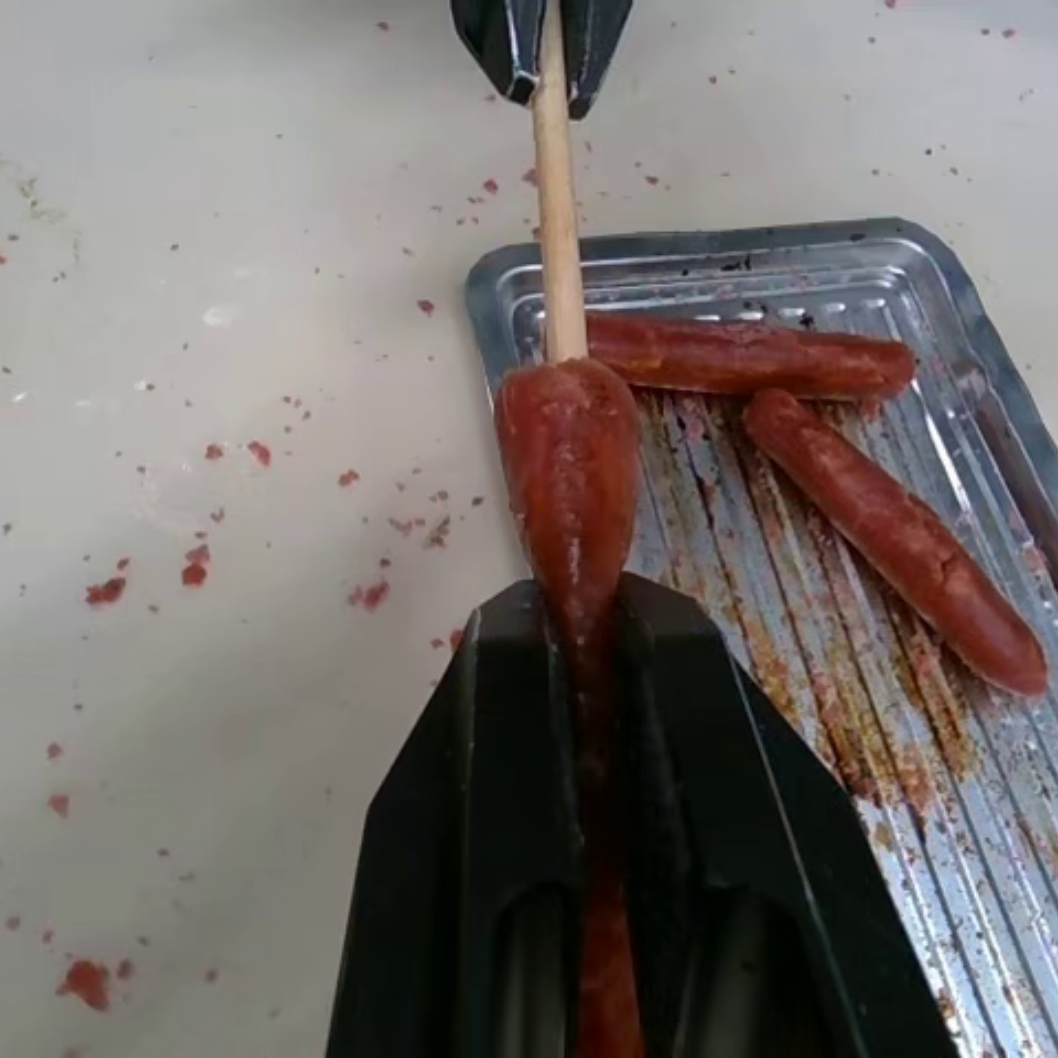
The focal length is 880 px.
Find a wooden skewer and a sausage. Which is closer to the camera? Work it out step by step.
Wooden skewer: at (565, 331), depth ≈ 11.2 cm
Sausage: at (898, 534), depth ≈ 19.3 cm
Depths: 11.2 < 19.3
Closer to the camera: wooden skewer
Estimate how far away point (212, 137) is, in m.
0.23
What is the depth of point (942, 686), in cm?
20.1
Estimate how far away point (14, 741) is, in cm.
16.5
